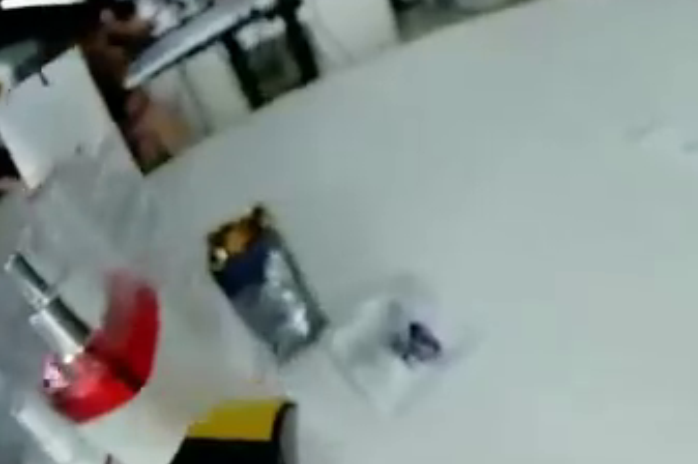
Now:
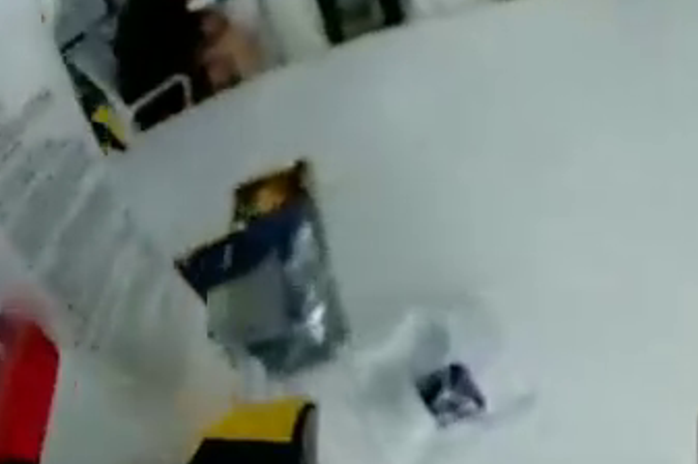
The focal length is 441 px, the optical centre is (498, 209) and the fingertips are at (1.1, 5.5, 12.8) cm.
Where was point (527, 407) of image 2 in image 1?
[472, 348]
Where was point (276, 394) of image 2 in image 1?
[265, 384]
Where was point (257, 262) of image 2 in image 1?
[240, 288]
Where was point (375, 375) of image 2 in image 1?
[352, 346]
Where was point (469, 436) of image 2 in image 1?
[431, 375]
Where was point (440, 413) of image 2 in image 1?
[407, 357]
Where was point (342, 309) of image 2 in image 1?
[319, 305]
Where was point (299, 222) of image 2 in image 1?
[267, 252]
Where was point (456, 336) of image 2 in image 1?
[409, 308]
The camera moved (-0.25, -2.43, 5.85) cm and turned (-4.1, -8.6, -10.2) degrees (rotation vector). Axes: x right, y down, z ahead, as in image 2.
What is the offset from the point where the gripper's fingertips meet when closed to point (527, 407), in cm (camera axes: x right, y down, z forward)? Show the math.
In image 1: (472, 348)
Lens distortion: too large to triangulate
Estimated depth ≈ 15.0 cm
Right of the camera ≈ 1.0 cm
Down from the camera ≈ 7.2 cm
Offset = (right, down, depth) - fingertips = (1.0, 7.2, 15.0) - (1.1, 5.5, 12.8) = (-0.1, 1.7, 2.2) cm
Between the fingers? no
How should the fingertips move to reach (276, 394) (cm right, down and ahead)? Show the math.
In image 1: (265, 384)
Lens distortion: too large to triangulate
Estimated depth ≈ 15.8 cm
Right of the camera ≈ -9.4 cm
Down from the camera ≈ 7.8 cm
Offset = (right, down, depth) - fingertips = (-9.4, 7.8, 15.8) - (1.1, 5.5, 12.8) = (-10.5, 2.3, 3.0) cm
Between the fingers? no
